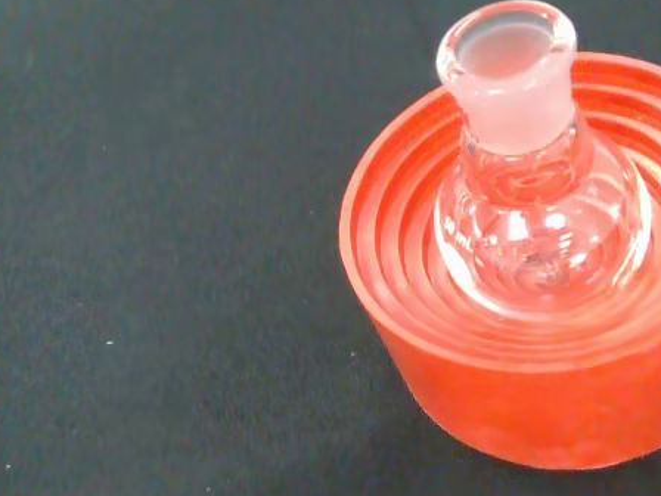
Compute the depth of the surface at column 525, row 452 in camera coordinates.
0.222 m
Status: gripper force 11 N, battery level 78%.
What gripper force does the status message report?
The reported gripper force is 11 N.
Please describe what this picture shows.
A clear glass flask with a frosted neck rests in a round, red-orange stand with concentric ridges on a dark surface.
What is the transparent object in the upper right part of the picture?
It is a glass flask.
